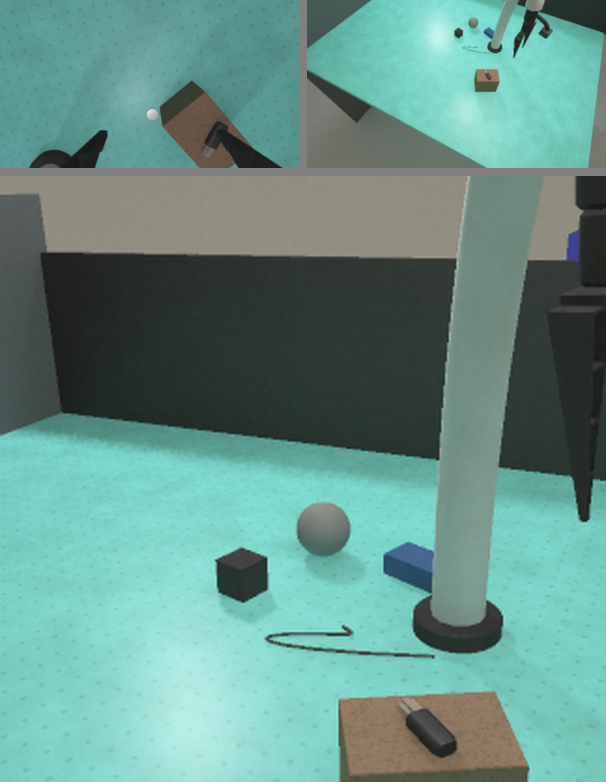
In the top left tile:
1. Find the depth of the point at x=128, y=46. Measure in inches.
The point at x=128, y=46 appears at a camera distance of 14.7 inches.
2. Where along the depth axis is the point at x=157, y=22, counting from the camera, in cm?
The camera is separated from the point at x=157, y=22 by 36.7 centimeters.
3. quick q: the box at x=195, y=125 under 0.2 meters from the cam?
No.
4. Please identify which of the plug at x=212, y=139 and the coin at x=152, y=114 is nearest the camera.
Of the plug at x=212, y=139 and the coin at x=152, y=114, the one in front from the camera's view is the plug.
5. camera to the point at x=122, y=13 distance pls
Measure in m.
The point at x=122, y=13 has a depth from the camera of 0.364 meters.
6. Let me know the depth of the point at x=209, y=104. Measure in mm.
Measured from the camera, the point at x=209, y=104 is 291 millimeters away.
